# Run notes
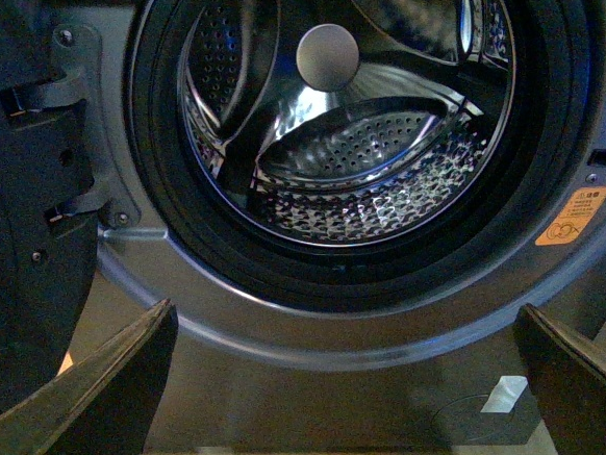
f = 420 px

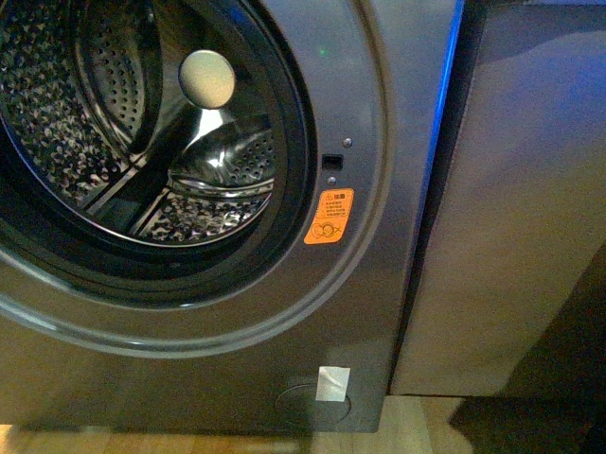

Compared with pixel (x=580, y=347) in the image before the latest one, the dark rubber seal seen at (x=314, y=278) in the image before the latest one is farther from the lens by 0.372 m.
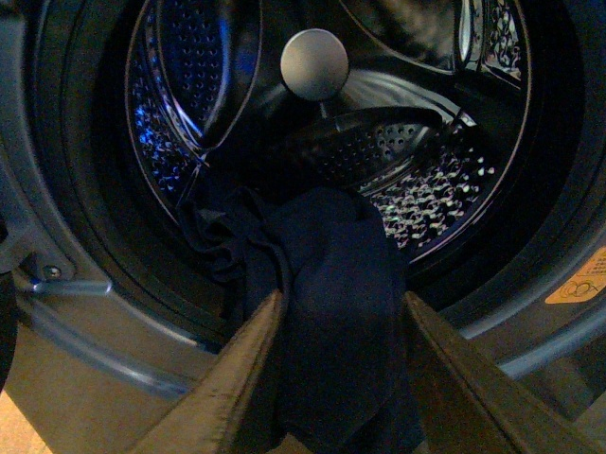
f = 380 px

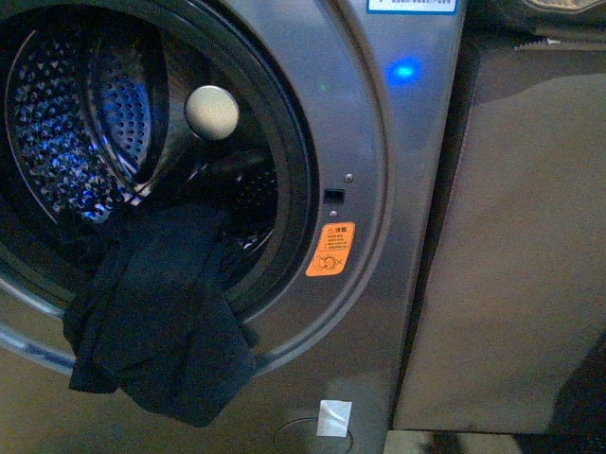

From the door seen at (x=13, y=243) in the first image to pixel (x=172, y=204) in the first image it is 0.128 m.
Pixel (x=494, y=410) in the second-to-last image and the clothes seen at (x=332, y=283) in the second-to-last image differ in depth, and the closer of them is pixel (x=494, y=410) in the second-to-last image.
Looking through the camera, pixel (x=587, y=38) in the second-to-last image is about 0.196 m away.
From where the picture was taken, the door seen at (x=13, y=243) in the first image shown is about 0.268 m away.
